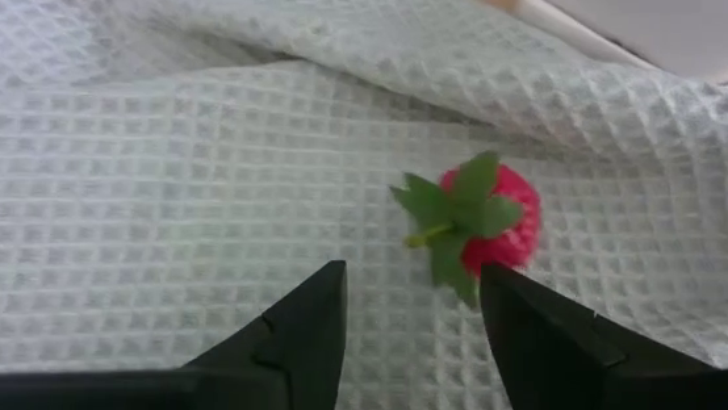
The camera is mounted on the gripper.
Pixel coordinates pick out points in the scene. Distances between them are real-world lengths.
- Checking: how far is the spot at [372, 331] from the spot at [22, 216]? Answer in a sentence.
- That's roughly 10.8 cm.
- How far is the spot at [372, 331] from where the picture was taken? Tell me briefly.
- Somewhere near 11.6 cm.
- Where along the depth axis is the spot at [390, 249], counting from the camera? Tell me briefly.
- Around 12.7 cm.
